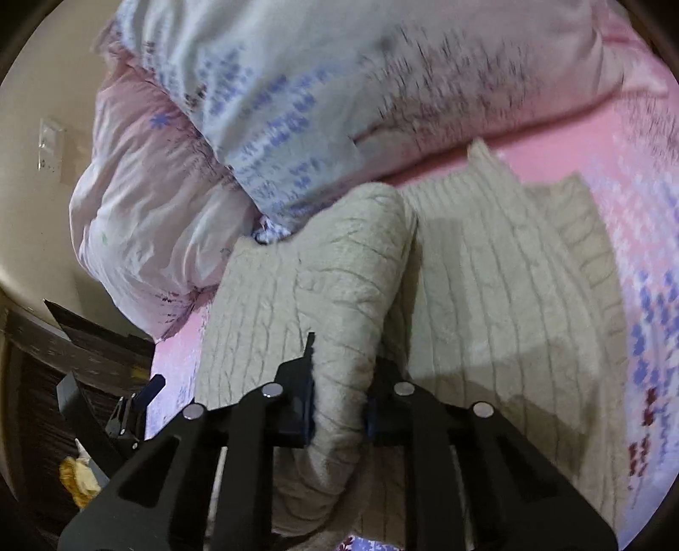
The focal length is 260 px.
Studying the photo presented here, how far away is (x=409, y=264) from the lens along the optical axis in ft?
0.476

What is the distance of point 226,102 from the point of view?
15.8cm

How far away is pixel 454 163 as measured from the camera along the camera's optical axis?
0.558 feet

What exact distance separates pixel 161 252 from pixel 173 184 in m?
0.096

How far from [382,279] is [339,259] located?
2.1 centimetres

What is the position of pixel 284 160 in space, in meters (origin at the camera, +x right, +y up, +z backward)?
(-0.044, 0.092, -0.192)

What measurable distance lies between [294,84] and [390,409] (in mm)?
185

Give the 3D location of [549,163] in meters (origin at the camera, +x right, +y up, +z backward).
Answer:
(0.138, 0.074, -0.118)

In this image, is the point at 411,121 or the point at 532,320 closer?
the point at 532,320

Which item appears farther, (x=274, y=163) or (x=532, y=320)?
(x=274, y=163)

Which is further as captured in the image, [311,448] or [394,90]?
[394,90]

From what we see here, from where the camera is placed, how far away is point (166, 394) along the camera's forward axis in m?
0.424

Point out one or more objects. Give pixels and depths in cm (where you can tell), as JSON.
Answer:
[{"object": "pink sheet", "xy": [551, 147]}, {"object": "cream sweater", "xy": [487, 287], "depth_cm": 11.1}]

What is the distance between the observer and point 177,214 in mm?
258

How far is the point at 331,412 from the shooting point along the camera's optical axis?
0.076 meters

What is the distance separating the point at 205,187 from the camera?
0.843 feet

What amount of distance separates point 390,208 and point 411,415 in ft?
0.303

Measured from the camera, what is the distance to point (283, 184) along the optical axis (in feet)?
0.700
